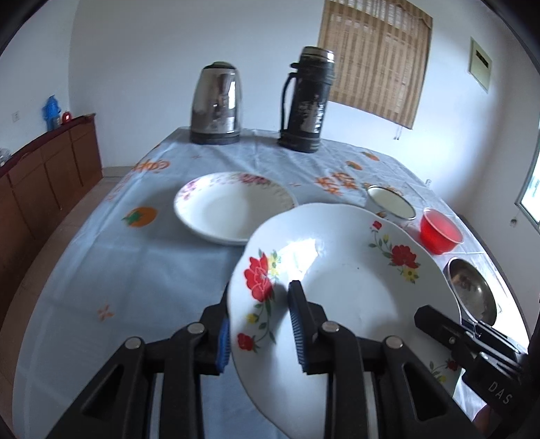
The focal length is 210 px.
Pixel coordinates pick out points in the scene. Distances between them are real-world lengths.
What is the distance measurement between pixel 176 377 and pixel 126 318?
0.166 meters

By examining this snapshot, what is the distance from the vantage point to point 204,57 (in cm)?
135.9

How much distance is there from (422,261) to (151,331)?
0.253 m

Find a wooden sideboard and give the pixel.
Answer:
(44, 176)

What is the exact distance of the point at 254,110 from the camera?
5.566 feet

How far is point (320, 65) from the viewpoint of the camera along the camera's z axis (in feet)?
1.509

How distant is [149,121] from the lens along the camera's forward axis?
1.651 meters

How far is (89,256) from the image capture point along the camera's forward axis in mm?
204

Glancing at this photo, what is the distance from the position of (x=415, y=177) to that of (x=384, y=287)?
2.591ft

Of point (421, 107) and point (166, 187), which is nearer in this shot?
point (166, 187)

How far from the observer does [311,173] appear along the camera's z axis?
49.1cm

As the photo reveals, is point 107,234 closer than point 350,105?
Yes

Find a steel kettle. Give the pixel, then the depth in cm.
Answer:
[218, 103], 51.9 cm

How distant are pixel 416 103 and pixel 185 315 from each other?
252.8 cm

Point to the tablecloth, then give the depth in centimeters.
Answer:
(131, 274), 20.2 centimeters

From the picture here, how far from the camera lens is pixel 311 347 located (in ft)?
0.229

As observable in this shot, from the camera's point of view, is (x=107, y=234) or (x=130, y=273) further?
(x=107, y=234)

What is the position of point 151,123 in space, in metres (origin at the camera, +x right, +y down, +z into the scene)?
(-1.116, -0.945, 1.662)

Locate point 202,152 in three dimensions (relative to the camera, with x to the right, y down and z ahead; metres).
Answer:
(-0.172, -0.175, 0.511)

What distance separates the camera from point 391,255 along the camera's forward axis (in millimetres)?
156

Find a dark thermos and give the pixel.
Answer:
(308,100)

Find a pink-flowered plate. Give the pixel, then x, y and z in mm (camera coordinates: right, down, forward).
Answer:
(232,208), at (-60, -18, 332)
